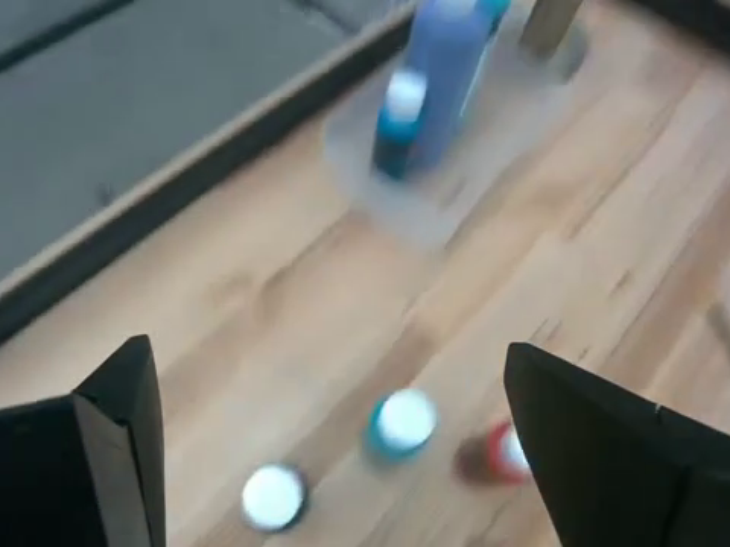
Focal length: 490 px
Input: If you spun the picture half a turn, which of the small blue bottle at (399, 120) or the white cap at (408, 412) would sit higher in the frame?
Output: the white cap
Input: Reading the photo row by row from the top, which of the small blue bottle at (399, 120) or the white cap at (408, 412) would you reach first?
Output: the small blue bottle
